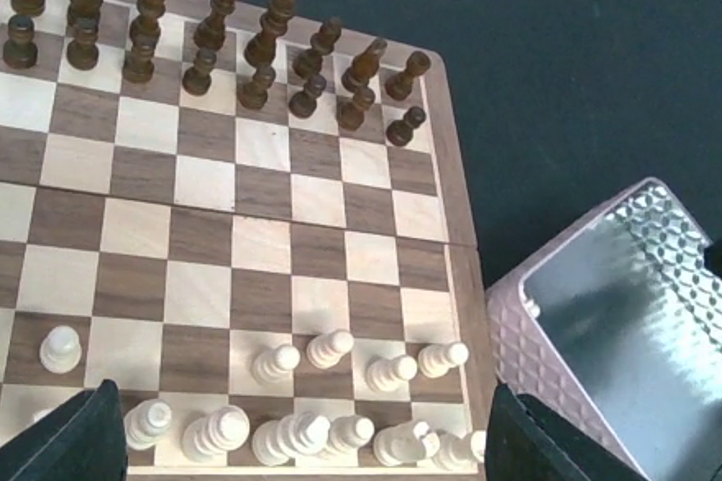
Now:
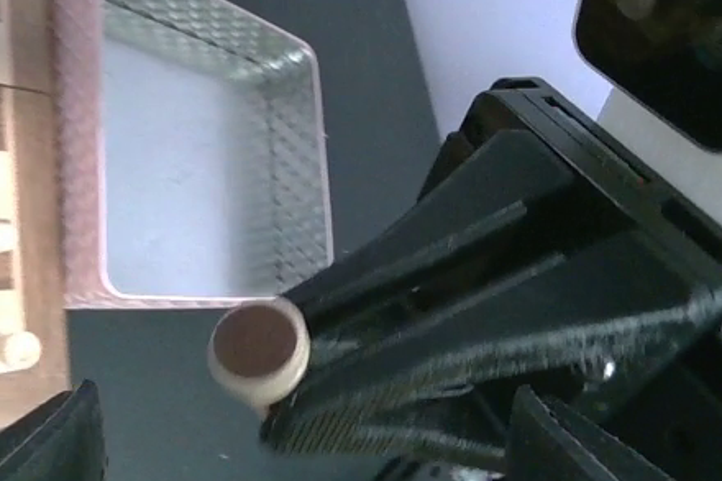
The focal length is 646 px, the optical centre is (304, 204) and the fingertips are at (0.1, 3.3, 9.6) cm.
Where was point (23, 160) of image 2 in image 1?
[461, 299]
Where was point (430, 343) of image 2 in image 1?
out of view
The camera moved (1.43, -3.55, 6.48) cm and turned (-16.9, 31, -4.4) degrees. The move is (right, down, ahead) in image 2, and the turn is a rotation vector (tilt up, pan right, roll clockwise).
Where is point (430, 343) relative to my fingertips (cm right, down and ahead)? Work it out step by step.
Match in image 1: out of view, so can't triangulate
Estimated depth ≈ 11.0 cm
Right of the camera = (x - centre x) * depth / focal length = (430 - 304) * 11.0 / 646 = 2.1 cm
Down from the camera = (y - centre y) * depth / focal length = (343 - 204) * 11.0 / 646 = 2.4 cm
From the fingertips = (right, down, depth) - fingertips = (2.1, 2.4, 11.0) - (0.1, 3.3, 9.6) = (2.0, -0.9, 1.4) cm
Would closing now pinch that exact spot? no
